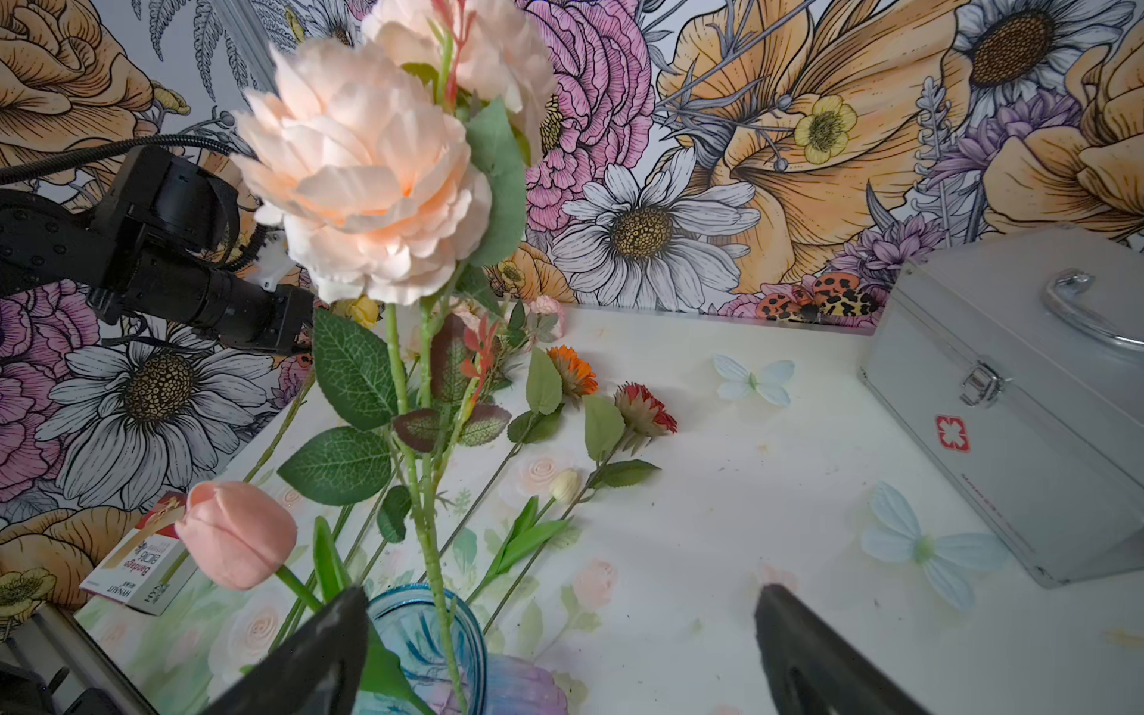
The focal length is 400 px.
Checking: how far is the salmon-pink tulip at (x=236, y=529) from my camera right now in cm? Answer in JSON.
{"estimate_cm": 15.8}
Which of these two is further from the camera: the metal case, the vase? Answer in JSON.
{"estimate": "metal case"}
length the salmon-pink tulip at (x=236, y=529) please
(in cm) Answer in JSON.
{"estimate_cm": 4.5}
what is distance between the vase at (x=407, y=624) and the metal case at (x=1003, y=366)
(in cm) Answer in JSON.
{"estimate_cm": 48.9}
